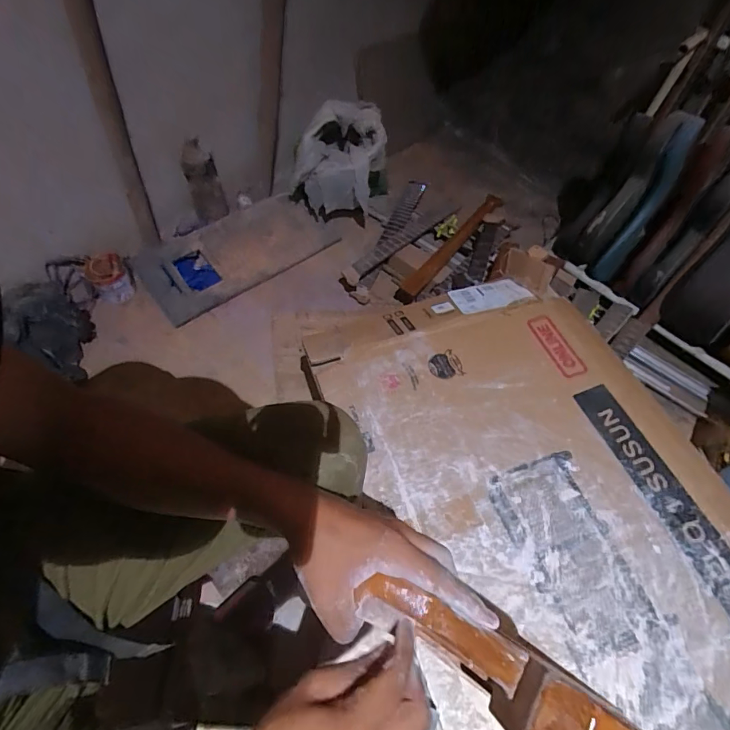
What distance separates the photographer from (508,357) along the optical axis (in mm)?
774

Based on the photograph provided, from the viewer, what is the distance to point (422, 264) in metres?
1.399

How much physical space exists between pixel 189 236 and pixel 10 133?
1.546 feet

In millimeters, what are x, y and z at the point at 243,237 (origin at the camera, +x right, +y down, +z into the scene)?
(-404, -426, 1407)

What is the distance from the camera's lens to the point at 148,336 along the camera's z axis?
4.028 ft

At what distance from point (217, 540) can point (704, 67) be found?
4.827 ft

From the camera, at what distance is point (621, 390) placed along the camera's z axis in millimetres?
725

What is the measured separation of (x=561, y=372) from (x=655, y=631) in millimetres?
385

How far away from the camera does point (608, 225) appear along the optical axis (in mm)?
1233

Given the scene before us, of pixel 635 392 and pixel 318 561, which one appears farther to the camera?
pixel 635 392

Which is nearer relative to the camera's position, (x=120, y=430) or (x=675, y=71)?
(x=120, y=430)

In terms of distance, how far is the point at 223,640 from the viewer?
2.840 ft

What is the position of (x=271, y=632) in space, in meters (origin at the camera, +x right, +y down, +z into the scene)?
(-0.191, 0.542, 0.881)

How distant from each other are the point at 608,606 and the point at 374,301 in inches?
38.49

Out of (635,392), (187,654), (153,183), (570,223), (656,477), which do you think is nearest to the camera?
(656,477)

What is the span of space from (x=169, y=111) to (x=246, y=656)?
167.2 cm

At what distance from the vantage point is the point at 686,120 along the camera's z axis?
996 millimetres

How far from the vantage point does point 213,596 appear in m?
0.916

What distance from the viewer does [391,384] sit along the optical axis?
0.737 meters

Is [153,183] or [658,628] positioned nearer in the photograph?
[658,628]

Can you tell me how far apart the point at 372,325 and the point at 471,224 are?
731 mm

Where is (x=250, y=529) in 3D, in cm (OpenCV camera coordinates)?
(-11.2, 15.8, 41.7)

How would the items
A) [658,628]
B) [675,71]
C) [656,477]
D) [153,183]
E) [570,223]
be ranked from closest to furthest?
[658,628] → [656,477] → [675,71] → [153,183] → [570,223]
